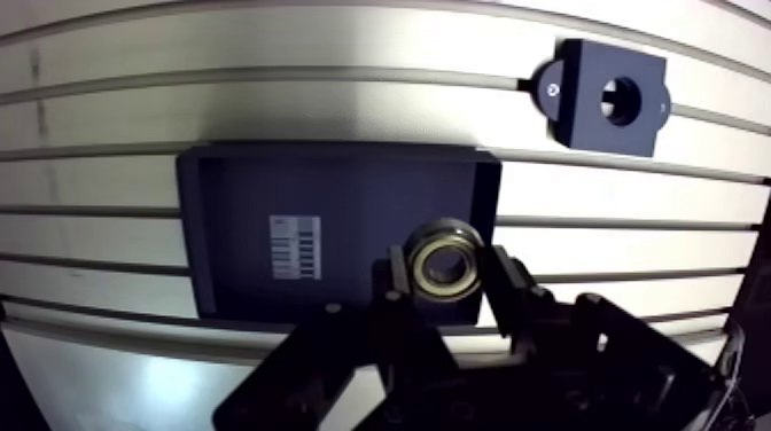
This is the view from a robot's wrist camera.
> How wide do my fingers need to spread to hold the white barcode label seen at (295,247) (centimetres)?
Approximately 3.6 cm
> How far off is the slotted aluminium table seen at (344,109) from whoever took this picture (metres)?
Approximately 0.284 m
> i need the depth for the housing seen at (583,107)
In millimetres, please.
Approximately 258 mm
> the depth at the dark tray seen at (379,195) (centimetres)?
Approximately 30.0 cm
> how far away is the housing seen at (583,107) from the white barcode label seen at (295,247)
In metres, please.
Approximately 0.222 m
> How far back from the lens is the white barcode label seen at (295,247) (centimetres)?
Approximately 31.3 cm
